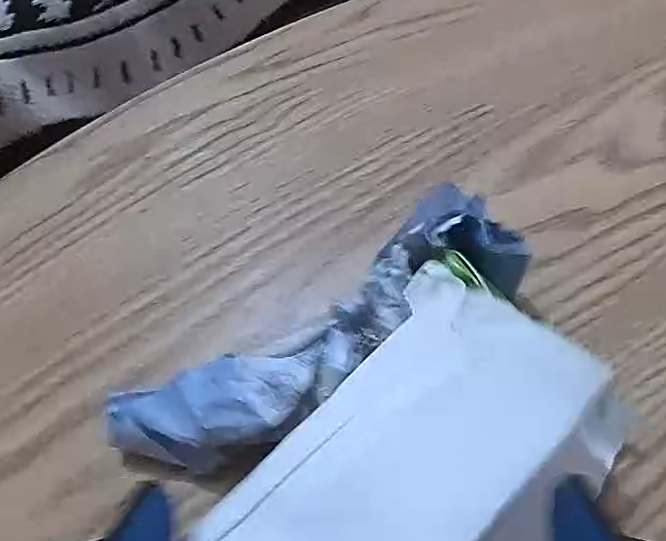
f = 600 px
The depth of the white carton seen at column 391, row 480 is 10.4 cm.
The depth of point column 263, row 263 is 20.5 cm.
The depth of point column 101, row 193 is 25.9 cm.
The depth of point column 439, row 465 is 10.5 cm.
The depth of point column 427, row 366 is 11.6 cm.
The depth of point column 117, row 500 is 15.4 cm.
